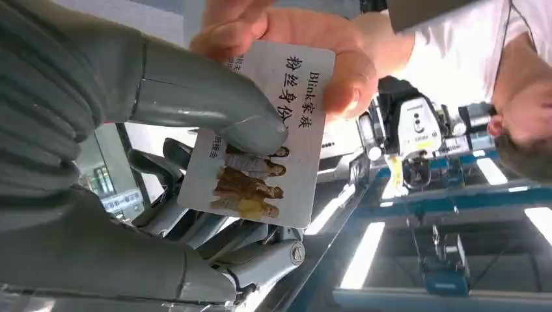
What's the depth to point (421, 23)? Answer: Roughly 18.7 cm.
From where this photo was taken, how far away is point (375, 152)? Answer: Roughly 195.8 cm.
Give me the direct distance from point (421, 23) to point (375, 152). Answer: Roughly 186.7 cm.
